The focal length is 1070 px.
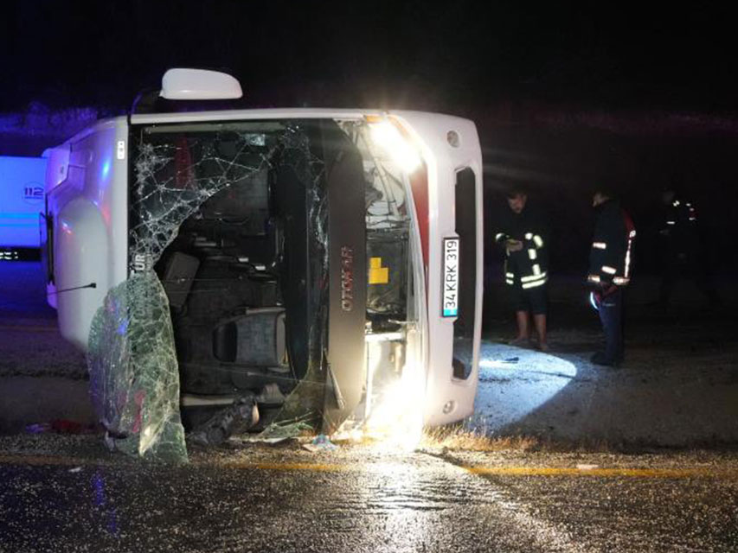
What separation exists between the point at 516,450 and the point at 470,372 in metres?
0.85

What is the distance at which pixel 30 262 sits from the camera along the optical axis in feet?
69.2

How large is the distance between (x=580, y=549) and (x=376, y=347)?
177cm

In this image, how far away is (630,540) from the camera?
4839mm

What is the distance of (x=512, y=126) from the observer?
1035 inches

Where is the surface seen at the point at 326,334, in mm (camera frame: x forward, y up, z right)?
(5829, -319, -232)

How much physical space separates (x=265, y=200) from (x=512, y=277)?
12.5 feet

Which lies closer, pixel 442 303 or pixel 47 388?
pixel 442 303

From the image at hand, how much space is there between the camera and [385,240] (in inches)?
246

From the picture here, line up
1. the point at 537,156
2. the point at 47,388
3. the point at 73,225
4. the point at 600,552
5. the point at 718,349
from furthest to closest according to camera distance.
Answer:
the point at 537,156 > the point at 718,349 > the point at 47,388 > the point at 73,225 > the point at 600,552

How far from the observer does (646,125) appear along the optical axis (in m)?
27.0

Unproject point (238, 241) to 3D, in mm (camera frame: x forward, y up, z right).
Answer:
(6910, 227, -847)

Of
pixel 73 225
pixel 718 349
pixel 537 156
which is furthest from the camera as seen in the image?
pixel 537 156

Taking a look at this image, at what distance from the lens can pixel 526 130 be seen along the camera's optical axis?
26.2m

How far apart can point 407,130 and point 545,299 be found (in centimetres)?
468

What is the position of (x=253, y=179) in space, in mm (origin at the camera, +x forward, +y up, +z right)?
(6787, 620, -738)

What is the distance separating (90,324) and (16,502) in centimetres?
106

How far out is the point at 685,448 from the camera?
7428 mm

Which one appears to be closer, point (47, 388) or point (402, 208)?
point (402, 208)

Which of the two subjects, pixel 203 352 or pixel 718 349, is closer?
pixel 203 352

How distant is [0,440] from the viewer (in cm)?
654

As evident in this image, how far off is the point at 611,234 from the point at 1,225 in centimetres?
1511

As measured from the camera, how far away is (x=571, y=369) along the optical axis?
931cm
